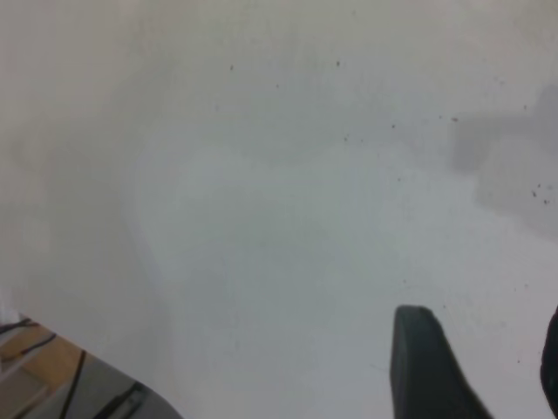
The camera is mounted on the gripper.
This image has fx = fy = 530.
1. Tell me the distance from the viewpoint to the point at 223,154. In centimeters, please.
23.5cm
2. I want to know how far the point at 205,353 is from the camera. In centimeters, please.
30.1cm
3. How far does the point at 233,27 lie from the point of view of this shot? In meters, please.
0.207m
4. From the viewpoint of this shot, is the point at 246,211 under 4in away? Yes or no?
No
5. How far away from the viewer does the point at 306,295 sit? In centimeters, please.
24.9cm
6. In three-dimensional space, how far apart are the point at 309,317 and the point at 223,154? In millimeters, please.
87mm
